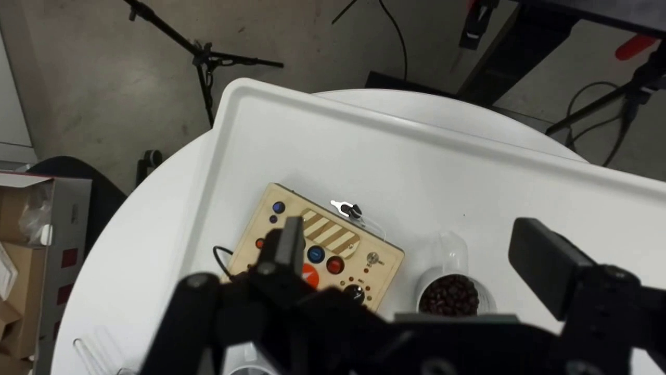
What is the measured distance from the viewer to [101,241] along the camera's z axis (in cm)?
57.0

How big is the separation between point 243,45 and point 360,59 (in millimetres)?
432

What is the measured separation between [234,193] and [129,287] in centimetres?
21.2

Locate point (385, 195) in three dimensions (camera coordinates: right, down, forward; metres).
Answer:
(0.071, 0.010, 0.511)

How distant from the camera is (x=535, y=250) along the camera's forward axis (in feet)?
0.466

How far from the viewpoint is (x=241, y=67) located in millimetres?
1382

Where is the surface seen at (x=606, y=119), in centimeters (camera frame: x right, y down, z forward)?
(85.5, -21.2, 119.4)

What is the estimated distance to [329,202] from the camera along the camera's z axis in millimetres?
522

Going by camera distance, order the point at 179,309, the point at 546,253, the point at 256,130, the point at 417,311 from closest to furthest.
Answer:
the point at 179,309 < the point at 546,253 < the point at 417,311 < the point at 256,130

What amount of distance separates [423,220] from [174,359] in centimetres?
44.8

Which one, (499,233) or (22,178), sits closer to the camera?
(499,233)

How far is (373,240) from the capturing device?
1.563 feet

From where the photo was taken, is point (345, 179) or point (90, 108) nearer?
point (345, 179)

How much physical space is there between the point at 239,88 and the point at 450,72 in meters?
0.944

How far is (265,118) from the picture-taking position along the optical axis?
53.9 cm

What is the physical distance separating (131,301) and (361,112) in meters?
0.428

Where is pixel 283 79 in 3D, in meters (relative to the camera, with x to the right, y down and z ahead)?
(-0.174, -0.387, 1.366)

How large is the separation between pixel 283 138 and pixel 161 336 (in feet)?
1.512

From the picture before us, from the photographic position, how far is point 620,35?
1.211 metres

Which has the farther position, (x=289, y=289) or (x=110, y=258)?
(x=110, y=258)

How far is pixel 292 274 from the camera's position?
11.3 cm

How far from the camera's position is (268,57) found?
4.510 feet

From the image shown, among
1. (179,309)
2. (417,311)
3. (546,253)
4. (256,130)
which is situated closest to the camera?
(179,309)
